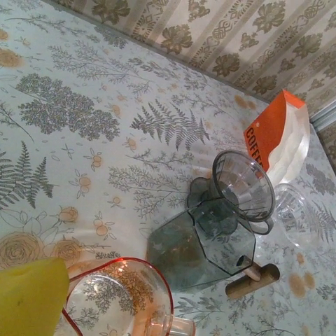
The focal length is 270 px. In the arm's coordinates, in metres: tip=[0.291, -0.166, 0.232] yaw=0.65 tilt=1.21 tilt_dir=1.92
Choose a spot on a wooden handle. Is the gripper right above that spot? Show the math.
Wooden handle: pixel (251, 280)
Going straight down, the gripper lands at: (51, 332)
Gap right in the picture: about 0.184 m
Gap up in the picture: about 0.057 m
Picture right, in the arm's axes = (cos(yaw), sin(yaw)) = (cos(0.65), sin(0.65)) = (0.796, 0.605)
Picture up, in the arm's axes = (-sin(yaw), cos(yaw)) = (-0.605, 0.796)
Move = gap right * picture right + gap up * picture up = 0.184 * (0.796, 0.605) + 0.057 * (-0.605, 0.796) = (0.112, 0.157) m
Target = tip + move = (0.291, -0.166) + (0.112, 0.157) = (0.403, -0.009) m
Length of the move = sqrt(0.112^2 + 0.157^2) = 0.193 m
Lined up (within 0.02 m)? 0.193 >= 0.02, so no
